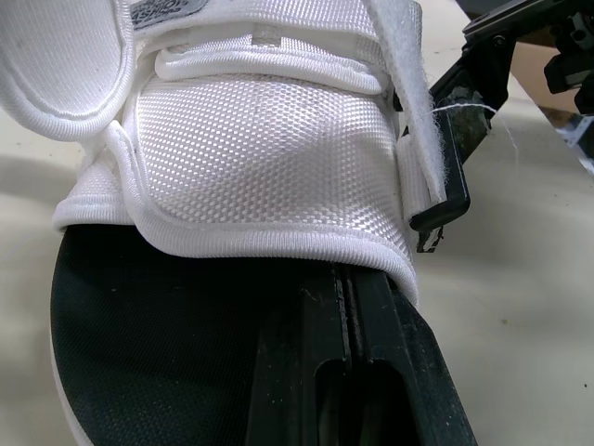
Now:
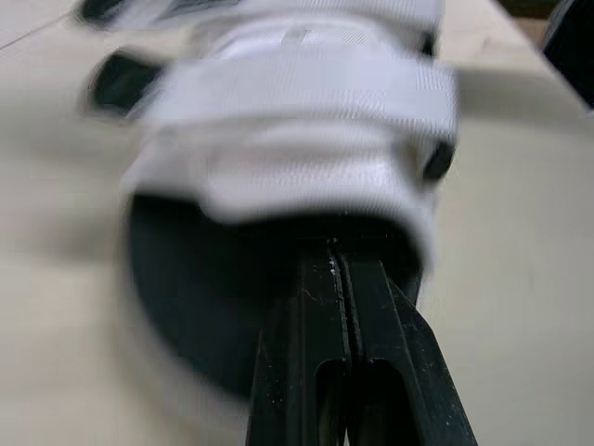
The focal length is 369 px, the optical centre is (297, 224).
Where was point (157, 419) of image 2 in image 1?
out of view
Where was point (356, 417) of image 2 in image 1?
on the gripper
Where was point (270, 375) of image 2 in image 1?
on the gripper
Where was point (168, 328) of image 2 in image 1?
[80, 384]
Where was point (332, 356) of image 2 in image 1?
on the gripper
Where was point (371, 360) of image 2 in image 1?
on the gripper
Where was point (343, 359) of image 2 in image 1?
on the gripper
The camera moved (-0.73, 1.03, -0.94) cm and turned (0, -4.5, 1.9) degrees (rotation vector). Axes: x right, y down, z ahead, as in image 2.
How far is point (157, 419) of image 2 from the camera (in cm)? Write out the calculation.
Same point in image 1: out of view, so can't triangulate
Depth ≈ 10.0 cm
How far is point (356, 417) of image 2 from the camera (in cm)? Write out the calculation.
Same point in image 1: it moves with the camera, so can't triangulate
Depth ≈ 6.2 cm
